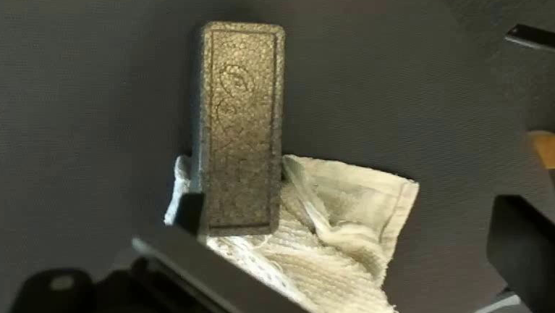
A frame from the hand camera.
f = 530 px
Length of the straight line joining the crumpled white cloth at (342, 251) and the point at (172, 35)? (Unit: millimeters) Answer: around 176 millimeters
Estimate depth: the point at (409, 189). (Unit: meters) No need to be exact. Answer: around 0.41 meters
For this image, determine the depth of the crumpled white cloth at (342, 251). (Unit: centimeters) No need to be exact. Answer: around 35 centimeters
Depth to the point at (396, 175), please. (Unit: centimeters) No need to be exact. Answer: around 41 centimeters
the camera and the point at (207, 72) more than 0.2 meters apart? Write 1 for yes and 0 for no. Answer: 1
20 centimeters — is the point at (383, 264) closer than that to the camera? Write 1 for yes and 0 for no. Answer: 0
